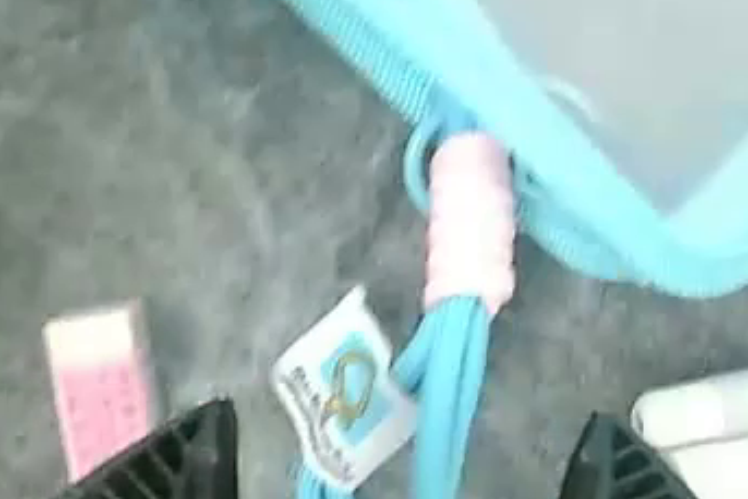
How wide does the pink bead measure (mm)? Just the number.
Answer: 16
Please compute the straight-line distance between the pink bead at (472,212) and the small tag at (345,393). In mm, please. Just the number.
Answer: 45
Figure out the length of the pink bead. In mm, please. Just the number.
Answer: 30
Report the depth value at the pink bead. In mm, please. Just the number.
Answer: 175
